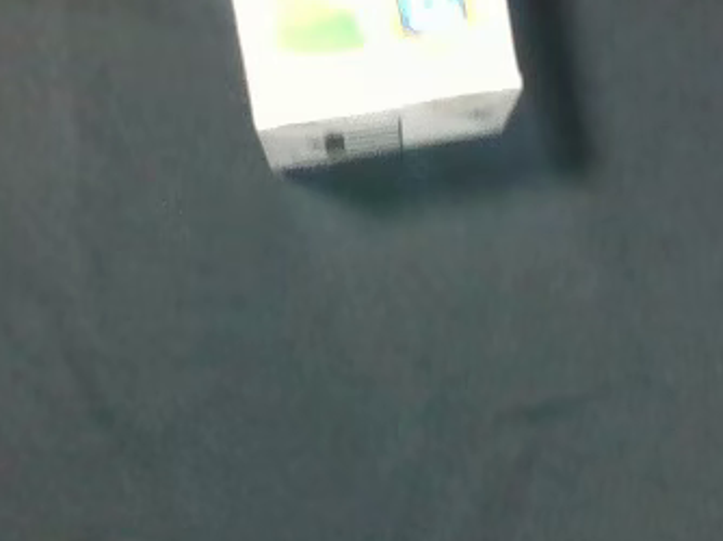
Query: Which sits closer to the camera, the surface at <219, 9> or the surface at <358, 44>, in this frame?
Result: The surface at <358, 44> is nearer the lens.
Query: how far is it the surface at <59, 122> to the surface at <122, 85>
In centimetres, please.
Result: I get 2.0 centimeters.
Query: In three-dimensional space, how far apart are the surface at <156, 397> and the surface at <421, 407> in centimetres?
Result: ~7.1 centimeters
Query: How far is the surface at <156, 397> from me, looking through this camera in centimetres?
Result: 34.9 centimeters or so.
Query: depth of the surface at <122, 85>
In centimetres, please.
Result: Approximately 36.5 centimeters.
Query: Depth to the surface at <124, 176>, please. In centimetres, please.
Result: Approximately 36.0 centimeters.
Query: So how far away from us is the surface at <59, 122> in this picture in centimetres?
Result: 36.3 centimeters.
